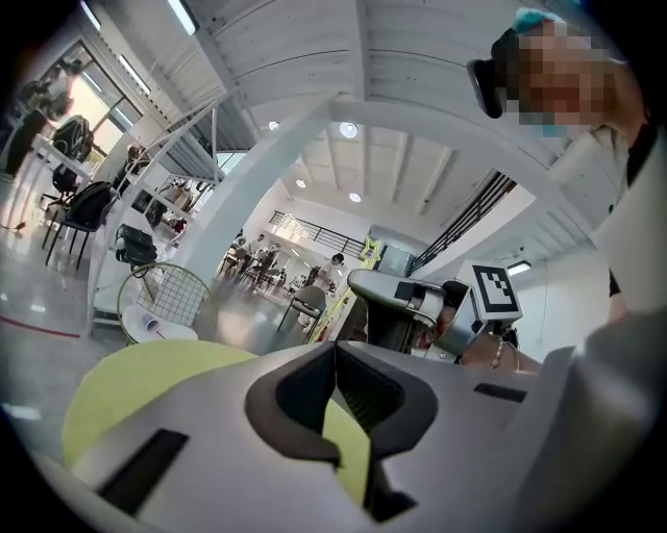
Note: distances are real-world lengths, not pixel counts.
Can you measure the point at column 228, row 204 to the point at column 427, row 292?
Around 1.117 m.
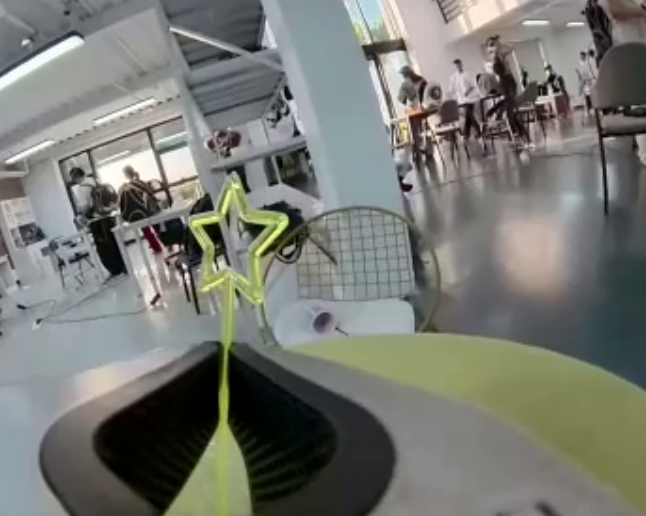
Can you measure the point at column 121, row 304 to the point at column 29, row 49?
Around 2.858 m.
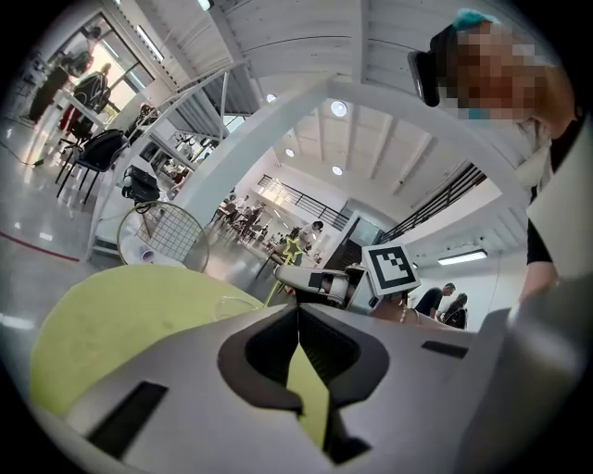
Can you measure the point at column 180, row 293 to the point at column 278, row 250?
Around 1.888 m.
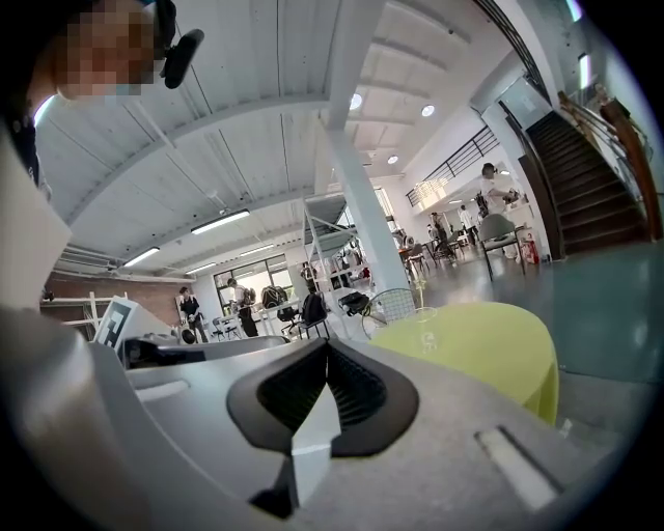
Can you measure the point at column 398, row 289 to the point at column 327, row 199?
Around 1.213 m.
